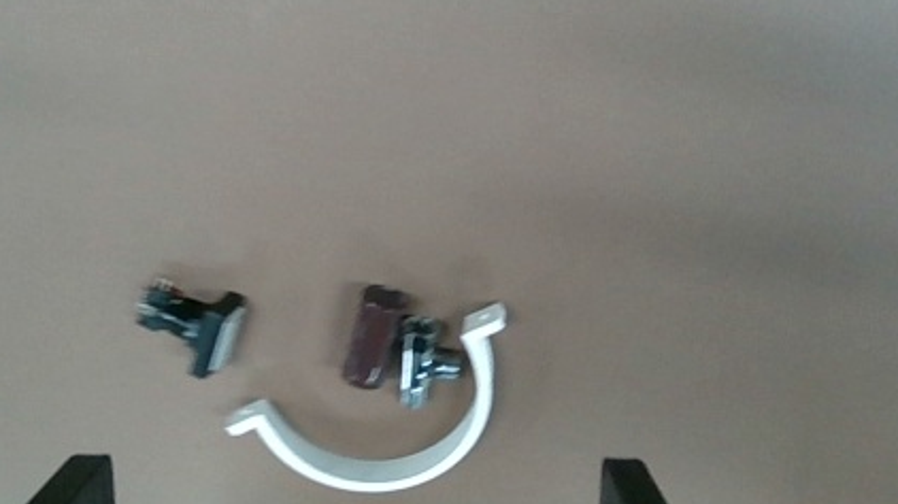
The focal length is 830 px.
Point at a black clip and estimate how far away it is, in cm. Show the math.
Position in the image: (192, 324)
Endpoints: (138, 321), (239, 338)
Size in pixels = √((239 − 138)² + (338 − 321)²) = 102 px
Physical size ≈ 6.5 cm
Depth = focal length × physical size / size in pixels = 830 × 6.5 / 102 = 52.9 cm
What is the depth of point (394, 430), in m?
0.564
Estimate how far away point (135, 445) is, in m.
0.584
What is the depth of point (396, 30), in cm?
47.4
